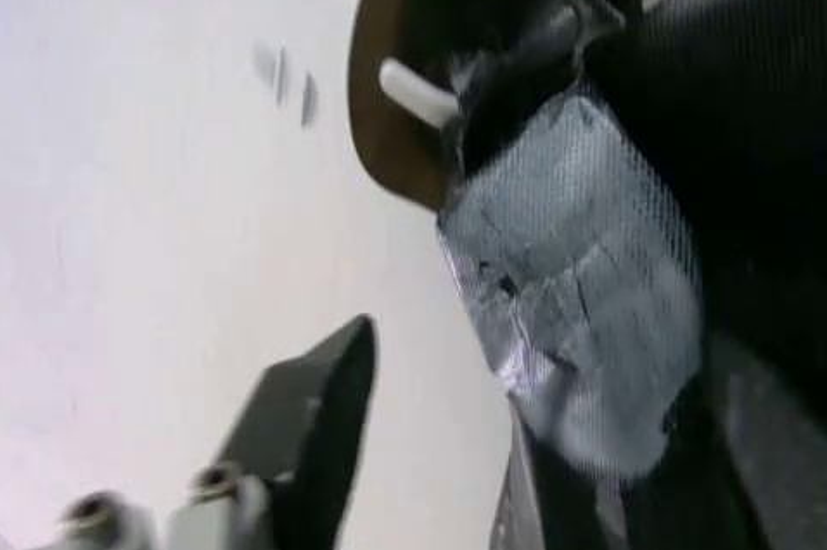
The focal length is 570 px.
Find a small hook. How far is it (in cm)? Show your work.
Location: (417, 94)
Opposite edges: (379, 73), (452, 117)
Apparent size = √((452 - 379)² + (117 - 73)²) = 85 px
Real size ≈ 2.0 cm
Distance = focal length · real size / apparent size = 570 · 2.0 / 85 = 13.4 cm
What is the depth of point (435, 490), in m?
0.283
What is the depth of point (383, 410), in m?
0.277
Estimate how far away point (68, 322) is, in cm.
40.5
